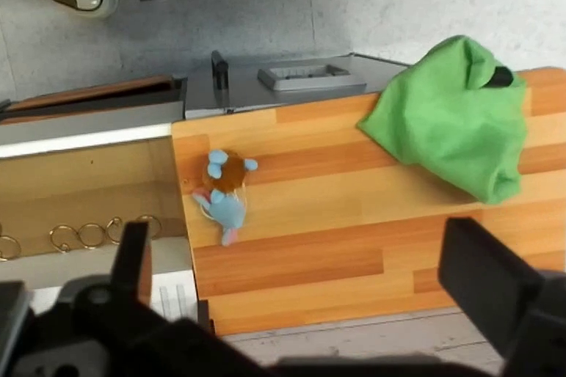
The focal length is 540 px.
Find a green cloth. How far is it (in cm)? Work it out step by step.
Location: (456, 122)
Opposite edges: (401, 72), (519, 164)
Apparent size = √((519 - 401)² + (164 - 72)²) = 150 px
Real size ≈ 13.5 cm
Depth = focal length × real size / apparent size = 540 × 13.5 / 150 = 48.6 cm
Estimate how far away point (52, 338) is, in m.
0.109
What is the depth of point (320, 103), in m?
0.525
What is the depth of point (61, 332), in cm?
11.0
